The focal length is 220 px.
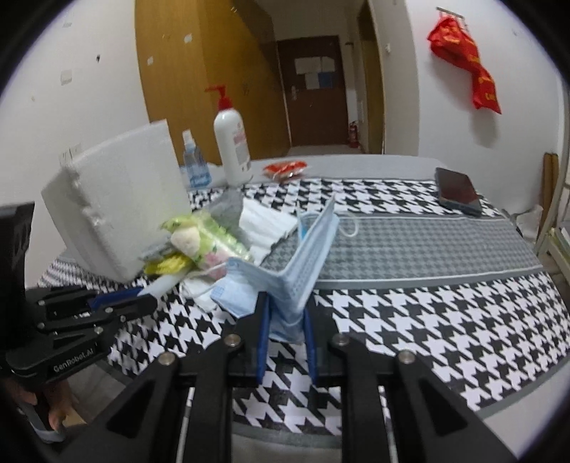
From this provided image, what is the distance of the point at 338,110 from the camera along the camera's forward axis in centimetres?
310.2

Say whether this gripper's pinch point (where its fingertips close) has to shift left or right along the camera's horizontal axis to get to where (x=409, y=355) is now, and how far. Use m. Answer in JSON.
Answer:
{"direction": "right", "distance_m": 0.045}

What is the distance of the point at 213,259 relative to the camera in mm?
190

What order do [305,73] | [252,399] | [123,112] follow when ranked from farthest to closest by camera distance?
[305,73] > [123,112] > [252,399]

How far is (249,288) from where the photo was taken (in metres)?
0.144

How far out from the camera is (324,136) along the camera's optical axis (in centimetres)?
344.1

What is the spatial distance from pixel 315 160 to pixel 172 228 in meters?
0.352

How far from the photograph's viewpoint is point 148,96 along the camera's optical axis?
3.689 feet

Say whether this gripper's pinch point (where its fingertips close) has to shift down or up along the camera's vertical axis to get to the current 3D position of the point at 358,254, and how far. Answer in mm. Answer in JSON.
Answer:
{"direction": "up", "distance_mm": 25}

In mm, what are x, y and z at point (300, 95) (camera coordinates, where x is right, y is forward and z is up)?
(251, 3055, 2465)

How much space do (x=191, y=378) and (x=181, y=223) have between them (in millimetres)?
164

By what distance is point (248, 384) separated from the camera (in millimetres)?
66

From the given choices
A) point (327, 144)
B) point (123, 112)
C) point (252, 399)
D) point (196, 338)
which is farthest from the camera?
point (327, 144)

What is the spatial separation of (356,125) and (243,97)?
7.331 feet

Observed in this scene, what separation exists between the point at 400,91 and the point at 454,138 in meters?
0.508

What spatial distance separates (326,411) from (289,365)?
0.041 m

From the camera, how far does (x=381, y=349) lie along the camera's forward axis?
0.126 metres

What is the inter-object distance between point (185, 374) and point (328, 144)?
13.005 ft

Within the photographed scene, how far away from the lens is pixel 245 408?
106mm

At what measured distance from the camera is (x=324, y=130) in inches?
132.79

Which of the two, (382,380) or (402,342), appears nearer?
(382,380)

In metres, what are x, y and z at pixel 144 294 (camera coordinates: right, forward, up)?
(-0.118, 0.152, -0.044)

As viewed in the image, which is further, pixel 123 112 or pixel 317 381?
pixel 123 112

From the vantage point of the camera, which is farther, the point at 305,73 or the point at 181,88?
the point at 305,73

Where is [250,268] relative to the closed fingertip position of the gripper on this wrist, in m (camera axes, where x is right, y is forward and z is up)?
(-0.020, -0.009, 0.022)

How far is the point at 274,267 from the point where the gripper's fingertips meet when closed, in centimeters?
8.0

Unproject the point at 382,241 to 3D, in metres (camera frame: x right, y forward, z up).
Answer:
(0.102, 0.215, 0.001)
